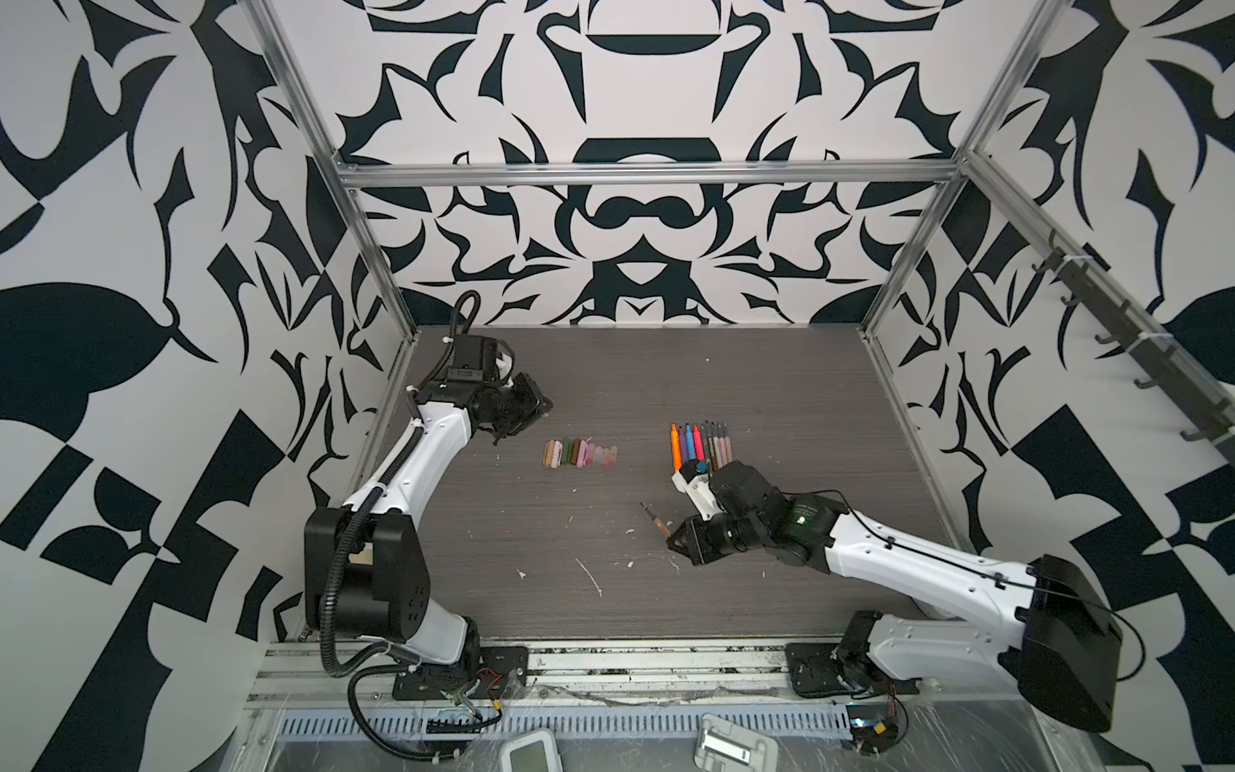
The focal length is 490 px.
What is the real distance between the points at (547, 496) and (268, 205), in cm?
68.4
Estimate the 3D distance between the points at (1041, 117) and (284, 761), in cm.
150.3
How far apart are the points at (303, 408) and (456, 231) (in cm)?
46.8
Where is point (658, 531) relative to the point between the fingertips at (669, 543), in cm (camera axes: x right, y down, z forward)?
-1.7, -1.6, 1.1
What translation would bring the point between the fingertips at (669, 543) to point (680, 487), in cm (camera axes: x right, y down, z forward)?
1.2, -9.7, -3.5
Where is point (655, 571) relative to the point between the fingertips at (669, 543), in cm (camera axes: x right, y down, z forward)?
-1.8, 7.6, 7.6
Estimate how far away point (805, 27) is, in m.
0.780
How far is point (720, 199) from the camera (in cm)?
101.7
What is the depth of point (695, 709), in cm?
72.4
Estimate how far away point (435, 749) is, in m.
0.687
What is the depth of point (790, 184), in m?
0.996
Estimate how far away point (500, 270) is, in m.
1.138
